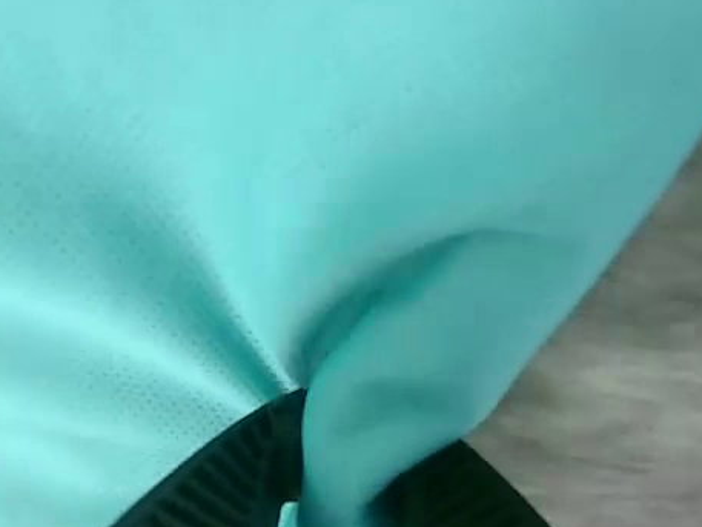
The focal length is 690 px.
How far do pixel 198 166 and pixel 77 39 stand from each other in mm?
24

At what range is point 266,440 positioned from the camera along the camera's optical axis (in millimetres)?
114

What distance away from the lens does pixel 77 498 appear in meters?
0.16

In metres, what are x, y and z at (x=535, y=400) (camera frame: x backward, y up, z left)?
(-0.134, -0.027, -0.036)

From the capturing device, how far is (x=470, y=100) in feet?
0.32

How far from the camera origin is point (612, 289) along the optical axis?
116 mm

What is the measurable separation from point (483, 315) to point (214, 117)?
0.05 meters

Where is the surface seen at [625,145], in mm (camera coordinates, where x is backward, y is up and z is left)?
(-98, 17, -39)

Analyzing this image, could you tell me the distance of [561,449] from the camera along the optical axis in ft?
0.46

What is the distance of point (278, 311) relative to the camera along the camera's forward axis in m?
0.12

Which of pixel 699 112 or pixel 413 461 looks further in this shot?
pixel 413 461

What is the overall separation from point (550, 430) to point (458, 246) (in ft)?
0.17

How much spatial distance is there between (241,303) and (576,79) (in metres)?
0.07

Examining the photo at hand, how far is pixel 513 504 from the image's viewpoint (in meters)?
0.10

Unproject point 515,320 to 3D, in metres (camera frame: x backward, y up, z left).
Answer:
(-0.115, -0.010, -0.028)

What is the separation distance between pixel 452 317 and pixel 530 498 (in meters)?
0.06

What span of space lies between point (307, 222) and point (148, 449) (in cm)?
6.8

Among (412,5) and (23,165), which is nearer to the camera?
(412,5)

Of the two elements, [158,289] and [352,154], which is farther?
[158,289]

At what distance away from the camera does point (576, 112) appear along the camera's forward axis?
0.318 feet

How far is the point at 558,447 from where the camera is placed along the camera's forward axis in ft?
0.46
